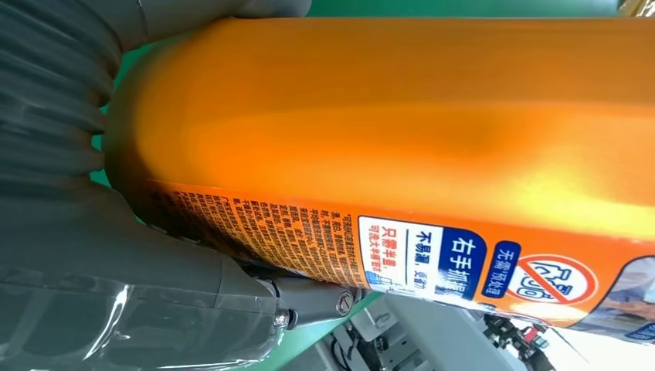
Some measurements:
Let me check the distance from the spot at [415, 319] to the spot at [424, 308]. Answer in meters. About 0.07 m.
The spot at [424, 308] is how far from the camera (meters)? About 1.53 m.
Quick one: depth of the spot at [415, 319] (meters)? About 1.51 m.
